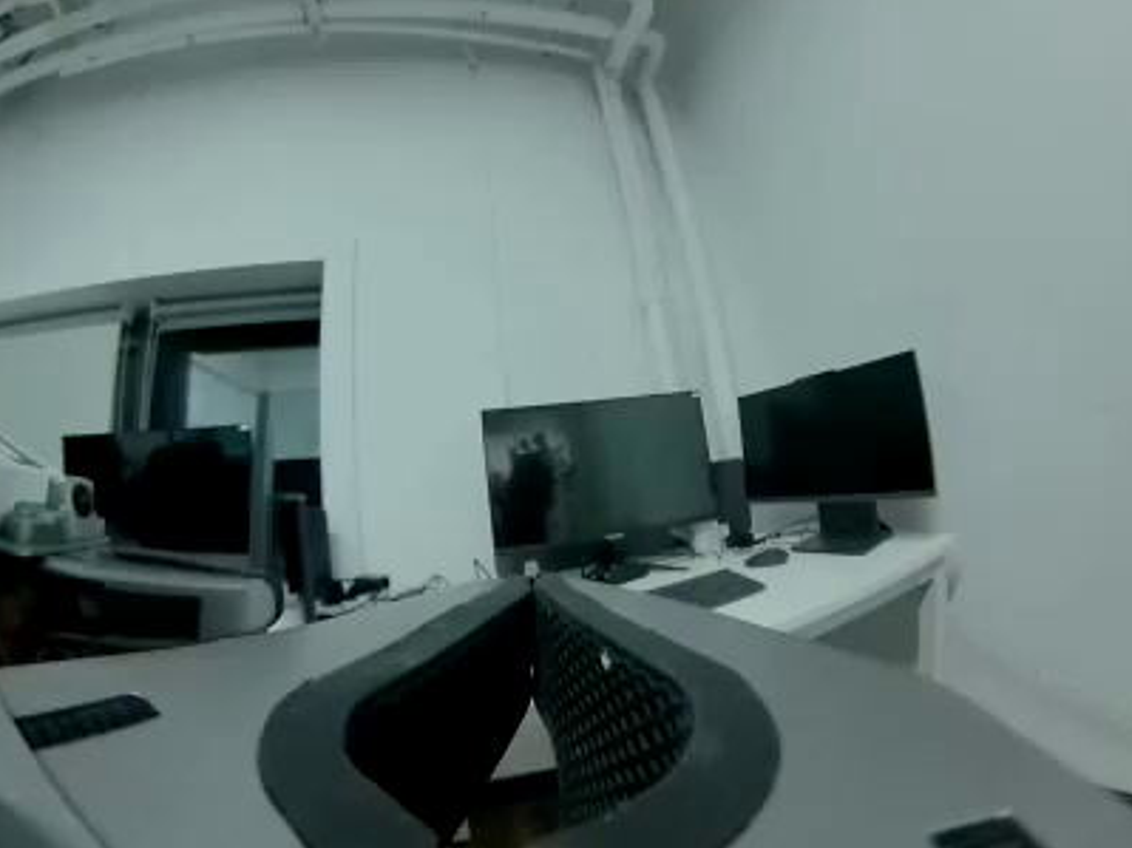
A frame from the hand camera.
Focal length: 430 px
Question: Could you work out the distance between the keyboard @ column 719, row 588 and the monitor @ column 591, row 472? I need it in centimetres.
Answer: The distance is about 41.6 cm.

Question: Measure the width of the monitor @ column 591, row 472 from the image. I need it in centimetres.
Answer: It's about 36.7 cm across.

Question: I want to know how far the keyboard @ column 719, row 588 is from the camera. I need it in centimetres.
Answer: Approximately 78.2 cm.

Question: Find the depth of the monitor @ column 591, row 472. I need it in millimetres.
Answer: The camera is 1075 mm from the monitor @ column 591, row 472.

